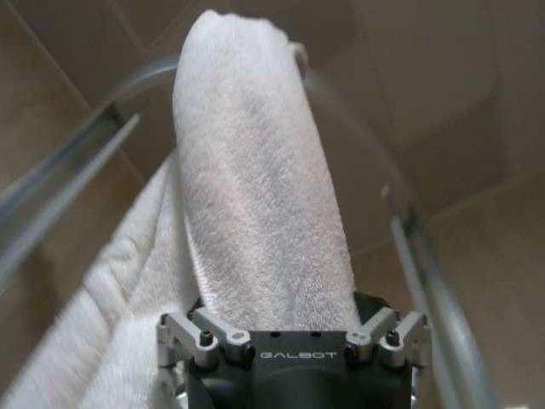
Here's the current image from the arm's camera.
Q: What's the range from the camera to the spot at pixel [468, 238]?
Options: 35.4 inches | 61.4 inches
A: 35.4 inches
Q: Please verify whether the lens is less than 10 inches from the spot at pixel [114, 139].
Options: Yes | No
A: No
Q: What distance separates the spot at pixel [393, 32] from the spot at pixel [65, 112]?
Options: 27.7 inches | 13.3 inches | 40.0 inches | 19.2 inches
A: 40.0 inches
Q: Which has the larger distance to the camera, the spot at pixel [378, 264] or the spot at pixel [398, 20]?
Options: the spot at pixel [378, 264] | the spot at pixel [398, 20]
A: the spot at pixel [378, 264]
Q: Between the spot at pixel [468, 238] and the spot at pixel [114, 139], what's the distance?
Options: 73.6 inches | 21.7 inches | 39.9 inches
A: 39.9 inches
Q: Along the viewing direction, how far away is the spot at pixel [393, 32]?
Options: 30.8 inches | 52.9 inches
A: 30.8 inches
